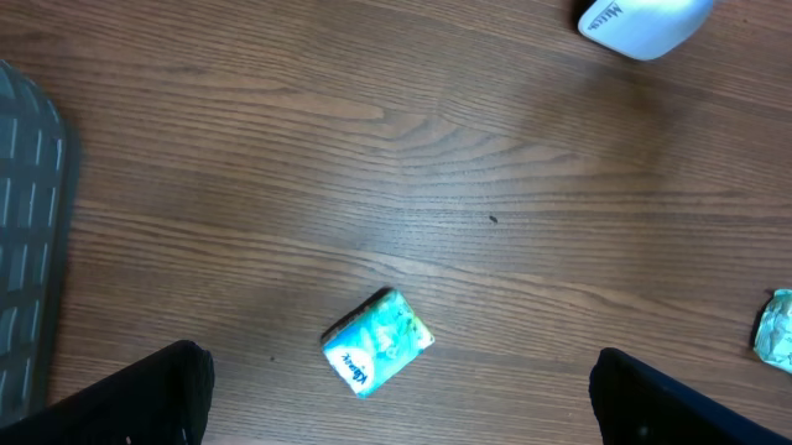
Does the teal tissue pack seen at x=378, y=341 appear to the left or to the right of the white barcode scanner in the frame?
Left.

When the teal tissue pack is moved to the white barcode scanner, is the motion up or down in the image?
Up.

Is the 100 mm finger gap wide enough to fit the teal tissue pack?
Yes.

